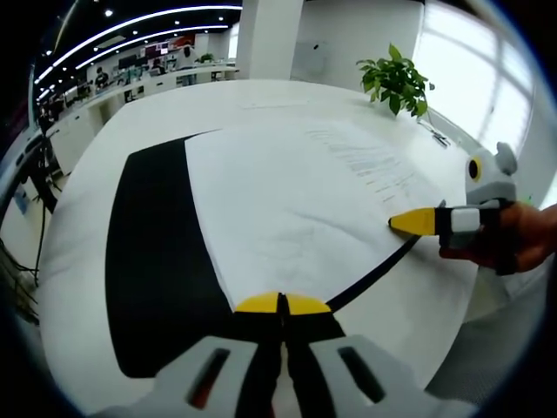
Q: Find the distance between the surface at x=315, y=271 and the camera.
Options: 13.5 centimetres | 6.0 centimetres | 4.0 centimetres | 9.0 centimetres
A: 13.5 centimetres
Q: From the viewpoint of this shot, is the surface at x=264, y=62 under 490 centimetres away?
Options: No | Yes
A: Yes
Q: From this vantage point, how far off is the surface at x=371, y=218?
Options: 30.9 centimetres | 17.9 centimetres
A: 17.9 centimetres
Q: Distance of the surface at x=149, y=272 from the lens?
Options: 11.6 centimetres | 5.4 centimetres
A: 11.6 centimetres
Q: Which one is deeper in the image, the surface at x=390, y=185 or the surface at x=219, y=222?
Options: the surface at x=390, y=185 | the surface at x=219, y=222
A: the surface at x=390, y=185
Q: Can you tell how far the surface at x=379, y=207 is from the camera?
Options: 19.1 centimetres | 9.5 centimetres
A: 19.1 centimetres
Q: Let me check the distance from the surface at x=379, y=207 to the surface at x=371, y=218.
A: 2.5 centimetres
